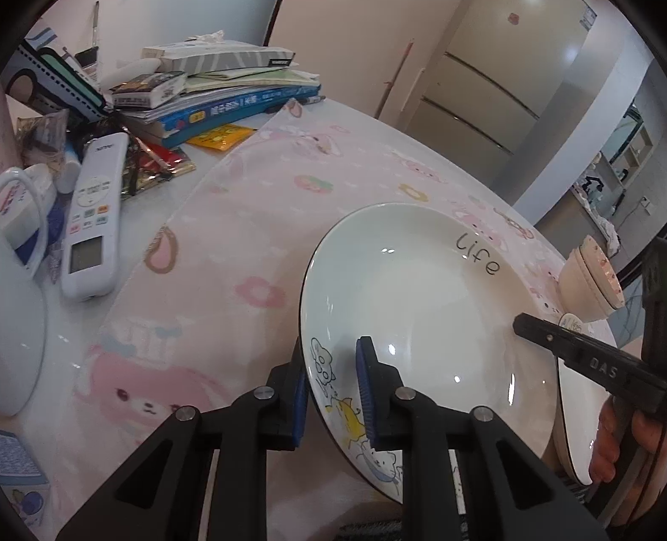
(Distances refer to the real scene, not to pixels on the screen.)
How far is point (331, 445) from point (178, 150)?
0.806 ft

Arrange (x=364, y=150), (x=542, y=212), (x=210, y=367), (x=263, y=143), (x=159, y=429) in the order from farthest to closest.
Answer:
1. (x=542, y=212)
2. (x=364, y=150)
3. (x=263, y=143)
4. (x=210, y=367)
5. (x=159, y=429)

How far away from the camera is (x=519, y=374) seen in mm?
148

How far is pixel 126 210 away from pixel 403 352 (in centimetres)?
20.7

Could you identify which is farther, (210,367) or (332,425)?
(210,367)

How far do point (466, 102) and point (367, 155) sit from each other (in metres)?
0.950

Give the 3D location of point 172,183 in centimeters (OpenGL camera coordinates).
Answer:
(-12.2, 6.7, -16.2)

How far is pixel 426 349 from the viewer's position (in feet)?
0.494

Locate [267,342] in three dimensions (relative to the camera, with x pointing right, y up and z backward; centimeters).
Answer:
(-3.4, -3.7, -12.5)

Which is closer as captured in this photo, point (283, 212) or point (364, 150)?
point (283, 212)

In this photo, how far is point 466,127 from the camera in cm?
90.5

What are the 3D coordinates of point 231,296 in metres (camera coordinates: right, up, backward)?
(-0.055, -0.014, -0.132)

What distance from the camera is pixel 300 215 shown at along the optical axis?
18.5cm

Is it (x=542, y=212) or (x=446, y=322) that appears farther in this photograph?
(x=542, y=212)

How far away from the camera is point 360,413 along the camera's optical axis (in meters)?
0.102

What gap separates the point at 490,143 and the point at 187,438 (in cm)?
130.9

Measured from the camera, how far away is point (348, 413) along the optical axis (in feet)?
0.319

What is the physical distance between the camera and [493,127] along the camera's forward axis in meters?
0.864

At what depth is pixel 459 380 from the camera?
0.144 metres

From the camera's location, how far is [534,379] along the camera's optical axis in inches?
5.42

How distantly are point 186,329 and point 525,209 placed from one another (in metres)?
1.646

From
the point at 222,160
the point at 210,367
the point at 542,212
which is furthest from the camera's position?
the point at 542,212
